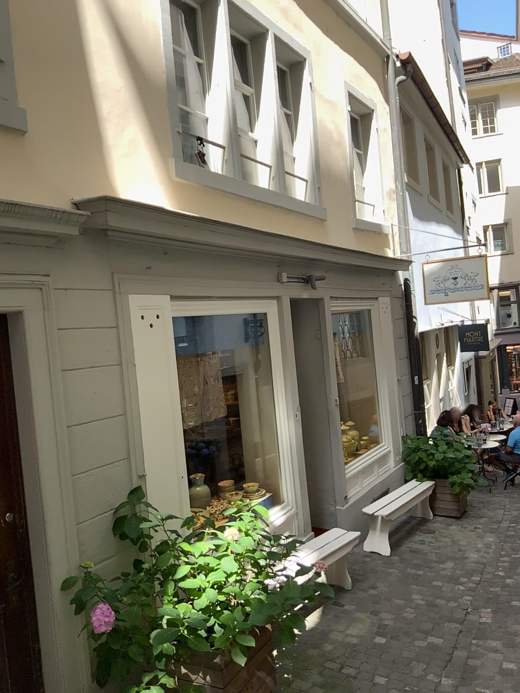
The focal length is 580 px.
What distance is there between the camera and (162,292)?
12.8 feet

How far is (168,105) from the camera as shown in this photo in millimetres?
4051

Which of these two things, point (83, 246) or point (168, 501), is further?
point (168, 501)

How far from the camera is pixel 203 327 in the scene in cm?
450

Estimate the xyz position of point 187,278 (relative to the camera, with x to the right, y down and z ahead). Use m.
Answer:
(-0.53, -0.47, 4.15)

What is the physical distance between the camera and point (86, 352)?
3.30 m

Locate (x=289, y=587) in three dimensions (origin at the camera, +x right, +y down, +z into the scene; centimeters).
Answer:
(15, 125, 296)

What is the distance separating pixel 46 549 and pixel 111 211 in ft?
6.19

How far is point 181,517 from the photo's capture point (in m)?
3.56

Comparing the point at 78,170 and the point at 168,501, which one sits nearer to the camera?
the point at 78,170

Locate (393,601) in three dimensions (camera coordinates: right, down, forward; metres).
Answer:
(1.08, 2.10, 4.73)

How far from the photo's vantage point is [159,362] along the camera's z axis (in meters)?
3.78

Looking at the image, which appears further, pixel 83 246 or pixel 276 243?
pixel 276 243

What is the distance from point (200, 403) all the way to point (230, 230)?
5.13ft

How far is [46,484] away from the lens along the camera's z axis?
301 cm

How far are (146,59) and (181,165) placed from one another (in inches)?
28.6

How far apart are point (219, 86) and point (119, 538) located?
3519 mm

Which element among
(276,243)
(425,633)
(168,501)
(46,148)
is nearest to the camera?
(46,148)

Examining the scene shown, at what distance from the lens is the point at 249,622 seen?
2.85 m

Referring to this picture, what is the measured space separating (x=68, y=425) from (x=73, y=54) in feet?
6.97

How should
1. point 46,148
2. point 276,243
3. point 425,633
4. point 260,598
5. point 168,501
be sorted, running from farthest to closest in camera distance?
1. point 276,243
2. point 425,633
3. point 168,501
4. point 46,148
5. point 260,598

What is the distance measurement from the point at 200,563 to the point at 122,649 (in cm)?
59

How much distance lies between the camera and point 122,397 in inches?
140
